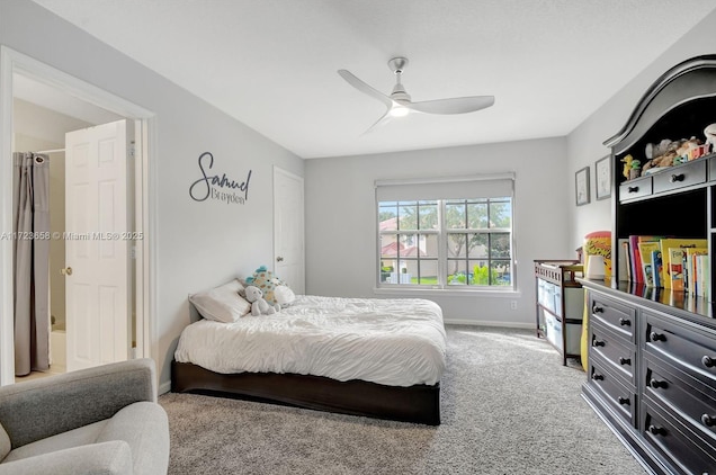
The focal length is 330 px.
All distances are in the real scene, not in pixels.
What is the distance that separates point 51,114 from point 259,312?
2.86 metres

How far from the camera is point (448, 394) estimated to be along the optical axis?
2.53m

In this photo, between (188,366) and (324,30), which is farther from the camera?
(188,366)

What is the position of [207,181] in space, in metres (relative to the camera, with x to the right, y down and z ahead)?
(-1.42, -0.53, 3.10)

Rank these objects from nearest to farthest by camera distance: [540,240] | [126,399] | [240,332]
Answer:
1. [126,399]
2. [240,332]
3. [540,240]

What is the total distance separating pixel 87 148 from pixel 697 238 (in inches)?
180

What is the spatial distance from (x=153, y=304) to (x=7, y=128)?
137cm

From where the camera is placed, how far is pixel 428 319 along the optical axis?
277 cm

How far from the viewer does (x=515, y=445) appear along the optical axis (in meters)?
1.91

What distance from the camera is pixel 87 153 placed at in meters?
2.80

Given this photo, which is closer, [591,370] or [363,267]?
[591,370]

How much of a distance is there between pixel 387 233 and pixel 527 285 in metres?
2.04

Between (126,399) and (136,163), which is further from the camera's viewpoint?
(136,163)

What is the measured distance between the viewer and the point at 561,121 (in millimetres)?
3654

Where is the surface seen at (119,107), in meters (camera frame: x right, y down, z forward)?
(-1.66, -0.91, 2.29)

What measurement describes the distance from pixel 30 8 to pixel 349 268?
4056mm

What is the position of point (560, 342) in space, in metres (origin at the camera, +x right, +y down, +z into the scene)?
(2.00, 1.04, 3.24)

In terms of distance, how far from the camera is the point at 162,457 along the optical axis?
4.06 feet

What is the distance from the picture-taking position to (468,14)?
1.88 metres

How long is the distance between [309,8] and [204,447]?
2.59 metres

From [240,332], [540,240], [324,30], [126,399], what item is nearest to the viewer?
[126,399]

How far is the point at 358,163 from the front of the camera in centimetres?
502

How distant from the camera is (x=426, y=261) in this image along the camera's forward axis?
15.9 ft
